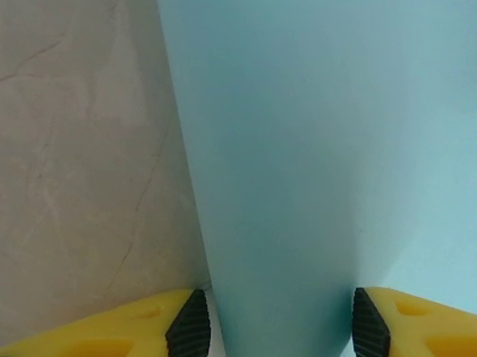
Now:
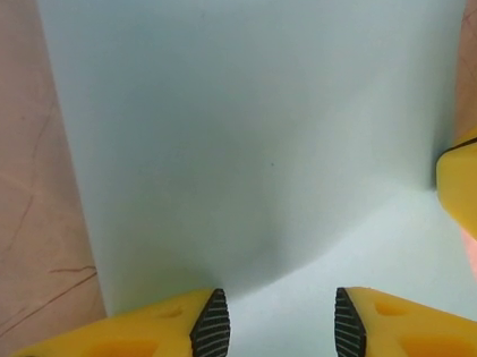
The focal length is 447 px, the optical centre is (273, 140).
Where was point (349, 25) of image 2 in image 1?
[395, 101]
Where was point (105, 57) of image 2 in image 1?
[194, 133]
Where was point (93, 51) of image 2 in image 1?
[185, 129]
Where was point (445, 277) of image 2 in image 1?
hidden
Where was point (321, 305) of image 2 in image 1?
hidden
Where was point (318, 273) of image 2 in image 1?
hidden
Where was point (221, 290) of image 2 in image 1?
on the gripper
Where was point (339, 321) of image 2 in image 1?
on the gripper
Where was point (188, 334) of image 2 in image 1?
on the gripper
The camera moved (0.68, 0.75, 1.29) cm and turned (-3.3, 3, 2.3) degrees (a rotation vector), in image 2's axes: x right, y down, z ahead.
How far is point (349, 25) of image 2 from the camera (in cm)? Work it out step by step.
In image 1: (395, 101)
Lens distortion: small
With the camera's turn undone = (395, 101) rotated by (3.3, -3, -2.3) degrees = (369, 71)
Parallax in y = 71 - 25 = 46 px
Pixels from centre = 71 - 140 = -69 px
Depth = (focal length × move down - pixels from centre × move ahead) / parallax = (447 × 0.75 - (-69) × 1.29) / 46 = (335.25 - (-89.01)) / 46 = 424.26 / 46 = 9.2 cm
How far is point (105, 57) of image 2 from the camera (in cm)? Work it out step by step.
In image 1: (194, 133)
Lens distortion: small
With the camera's turn undone = (194, 133) rotated by (3.3, -3, -2.3) degrees = (169, 111)
Parallax in x = 169 - 105 = 64 px
Pixels from centre = 169 - 273 = -104 px
Depth = (focal length × move right - pixels from centre × move ahead) / parallax = (447 × 0.68 - (-104) × 1.29) / 64 = (303.96 - (-134.16)) / 64 = 438.12 / 64 = 6.8 cm
